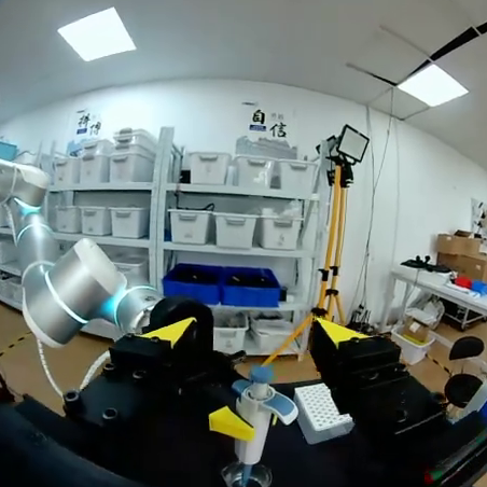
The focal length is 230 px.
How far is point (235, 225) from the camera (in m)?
1.49
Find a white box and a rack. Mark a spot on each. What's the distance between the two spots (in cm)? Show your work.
White box: at (234, 227), depth: about 149.5 cm
Rack: at (164, 186), depth: about 147.3 cm
Offset in the image plane: about 57.9 cm
Depth offset = 149.5 - 147.3 = 2.2 cm
Total distance = sqrt(offset in the image plane^2 + depth offset^2) = sqrt(57.9^2 + 2.2^2) = 57.9 cm
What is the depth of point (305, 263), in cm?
210.0
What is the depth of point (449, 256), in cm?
222.5
